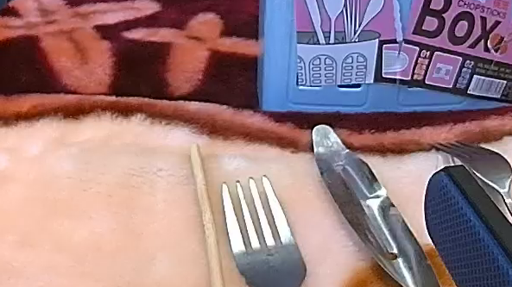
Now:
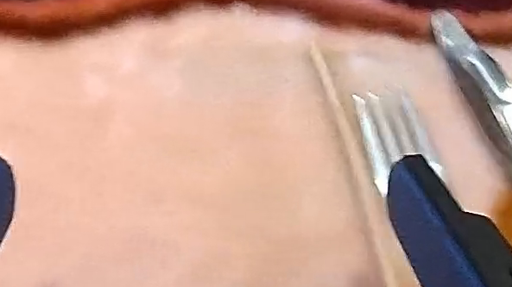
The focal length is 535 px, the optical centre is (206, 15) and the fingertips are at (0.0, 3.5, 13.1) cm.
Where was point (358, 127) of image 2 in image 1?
[220, 207]
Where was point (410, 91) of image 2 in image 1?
[276, 184]
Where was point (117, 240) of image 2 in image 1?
out of view
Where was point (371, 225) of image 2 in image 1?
[215, 286]
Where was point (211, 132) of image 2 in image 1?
[88, 201]
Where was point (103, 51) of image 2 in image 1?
[15, 138]
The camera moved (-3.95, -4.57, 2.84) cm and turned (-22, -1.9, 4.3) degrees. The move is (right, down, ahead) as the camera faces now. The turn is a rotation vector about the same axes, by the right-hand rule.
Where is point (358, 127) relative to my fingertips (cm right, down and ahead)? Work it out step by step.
In image 1: (220, 207)
Lens distortion: small
With the camera's turn undone = (220, 207) rotated by (22, 1.9, -4.3) degrees = (243, -8)
Disparity in y = -8 - 127 = -135 px
Pixels from centre = -8 - 15 = -23 px
Depth = (focal length * move down - pixels from centre * move ahead) / disparity = (535 * (-4.57) - (-23) * 2.84) / (-135) = (-2444.95 - (-65.32)) / (-135) = -2379.63 / (-135) = 17.6 cm
Right of the camera: about 5.2 cm
Down from the camera: about 3.9 cm
From the fingertips = (right, down, depth) - fingertips = (5.2, 3.9, 17.6) - (0.0, 3.5, 13.1) = (5.2, 0.4, 4.5) cm
Would the fingertips close on that exact spot? no
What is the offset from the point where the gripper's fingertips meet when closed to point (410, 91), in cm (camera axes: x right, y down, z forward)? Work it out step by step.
In image 1: (276, 184)
Lens distortion: significant, but it mostly cancels in the depth
With the camera's turn undone = (276, 184) rotated by (22, 1.9, -4.3) degrees = (295, -32)
Disparity in y = -32 - 91 = -123 px
Pixels from centre = -32 - 15 = -47 px
Depth = (focal length * move down - pixels from centre * move ahead) / disparity = (535 * (-4.57) - (-47) * 2.84) / (-123) = (-2444.95 - (-133.48)) / (-123) = -2311.47 / (-123) = 18.8 cm
Right of the camera: about 7.6 cm
Down from the camera: about 2.9 cm
From the fingertips = (right, down, depth) - fingertips = (7.6, 2.9, 18.8) - (0.0, 3.5, 13.1) = (7.6, -0.6, 5.7) cm
Would the fingertips close on that exact spot? no
